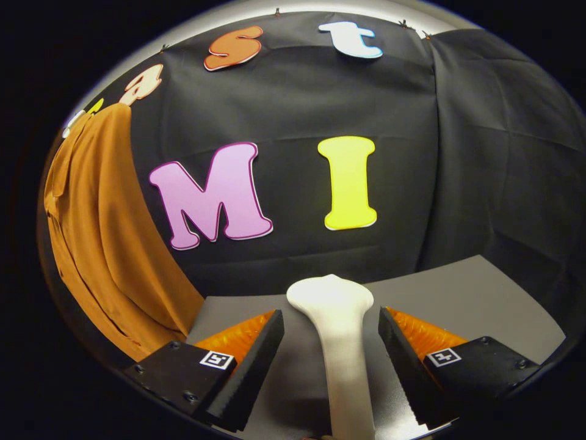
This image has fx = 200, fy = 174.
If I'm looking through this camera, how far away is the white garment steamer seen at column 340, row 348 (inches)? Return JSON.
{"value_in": 6.4}
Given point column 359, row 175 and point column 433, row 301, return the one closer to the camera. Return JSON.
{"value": "point column 433, row 301"}
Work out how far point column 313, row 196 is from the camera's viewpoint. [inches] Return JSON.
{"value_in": 23.7}
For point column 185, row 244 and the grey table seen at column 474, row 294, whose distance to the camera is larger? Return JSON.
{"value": "point column 185, row 244"}
